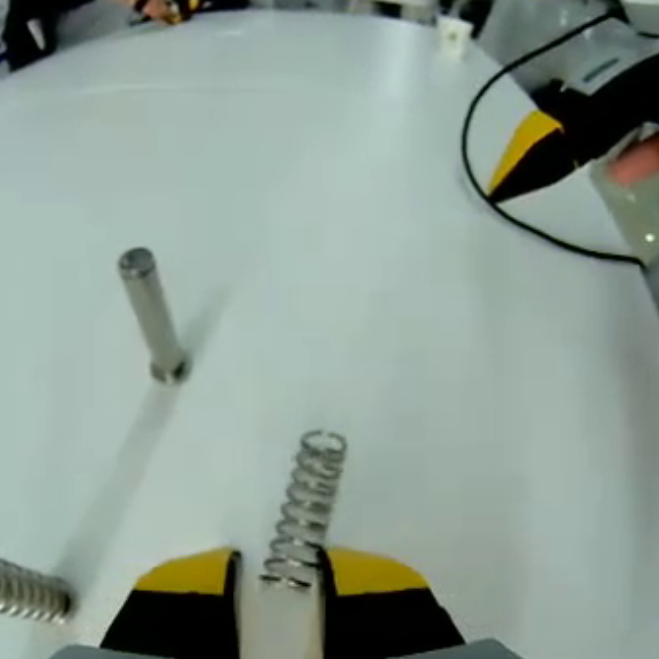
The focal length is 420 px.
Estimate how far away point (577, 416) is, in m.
0.146
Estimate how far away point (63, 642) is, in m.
0.100
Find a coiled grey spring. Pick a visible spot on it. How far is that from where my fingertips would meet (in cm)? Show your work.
Where the fingertips would meet: pixel (282, 551), depth ≈ 11.6 cm
Coiled grey spring: pixel (291, 567), depth ≈ 11.7 cm
Forward = object depth - fingertip depth = 11.7 - 11.6 = 0.1 cm
Right of the fingertips ≈ 0.3 cm
Down from the fingertips ≈ 0.7 cm
Distance = sqrt(forward^2 + right^2 + down^2) = sqrt(0.1^2 + 0.3^2 + 0.7^2) = 0.8 cm
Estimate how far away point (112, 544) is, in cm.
12.3
